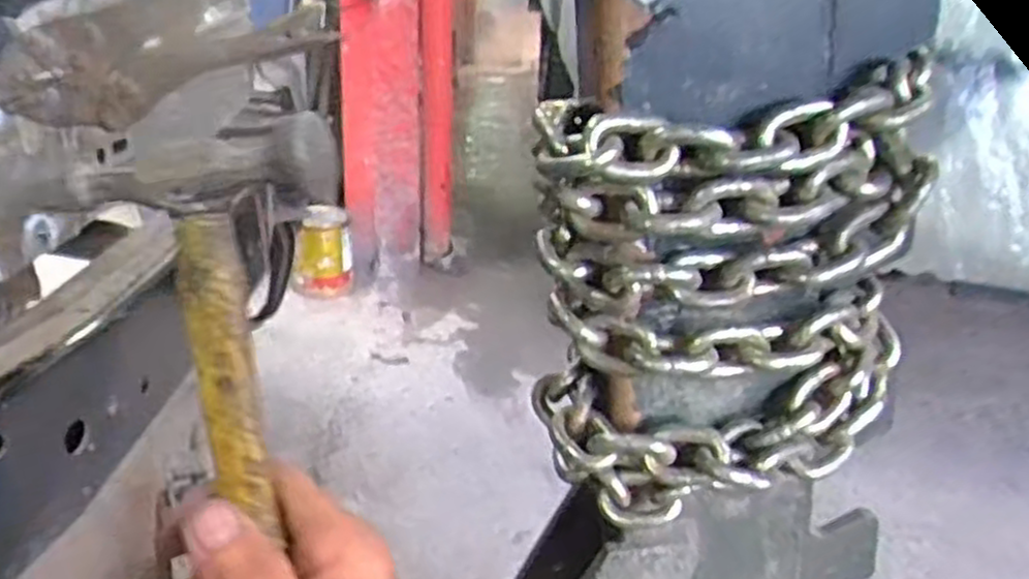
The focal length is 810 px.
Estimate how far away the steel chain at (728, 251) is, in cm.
44.3
